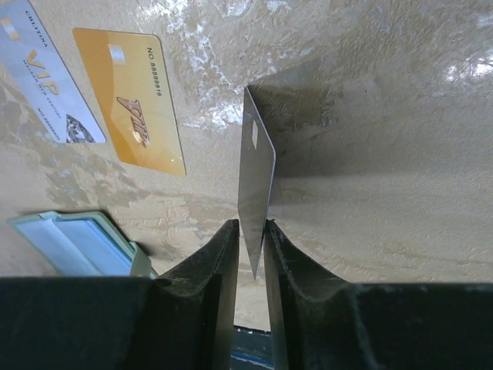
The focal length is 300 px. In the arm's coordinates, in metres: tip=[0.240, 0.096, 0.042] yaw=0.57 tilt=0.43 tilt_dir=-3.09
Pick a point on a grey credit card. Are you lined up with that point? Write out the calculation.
Grey credit card: pixel (257, 159)
Going straight down, the gripper lands at: (273, 184)
Error right in the image ≈ -0.003 m
Error up in the image ≈ 0.027 m
Image right, in the arm's axes = (cos(yaw), sin(yaw)) = (cos(0.57), sin(0.57)) = (0.842, 0.540)
Image up, in the arm's axes = (-sin(yaw), cos(yaw)) = (-0.540, 0.842)
Move = error right * image right + error up * image up = -0.003 * (0.842, 0.540) + 0.027 * (-0.540, 0.842) = (-0.017, 0.021) m
Goal = tip + move = (0.240, 0.096) + (-0.017, 0.021) = (0.223, 0.117) m
Length of the move = sqrt((-0.017)^2 + 0.021^2) = 0.027 m
Lined up (within 0.02 m)? 0.027 >= 0.02, so no
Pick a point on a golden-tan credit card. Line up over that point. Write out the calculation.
Golden-tan credit card: pixel (124, 63)
Going straight down, the gripper lands at: (273, 184)
Error right in the image ≈ -0.083 m
Error up in the image ≈ 0.061 m
Image right, in the arm's axes = (cos(yaw), sin(yaw)) = (cos(0.57), sin(0.57)) = (0.842, 0.540)
Image up, in the arm's axes = (-sin(yaw), cos(yaw)) = (-0.540, 0.842)
Move = error right * image right + error up * image up = -0.083 * (0.842, 0.540) + 0.061 * (-0.540, 0.842) = (-0.103, 0.007) m
Goal = tip + move = (0.240, 0.096) + (-0.103, 0.007) = (0.137, 0.103) m
Length of the move = sqrt((-0.103)^2 + 0.007^2) = 0.103 m
Lined up before moving (within 0.02 m)? 0.103 >= 0.02, so no
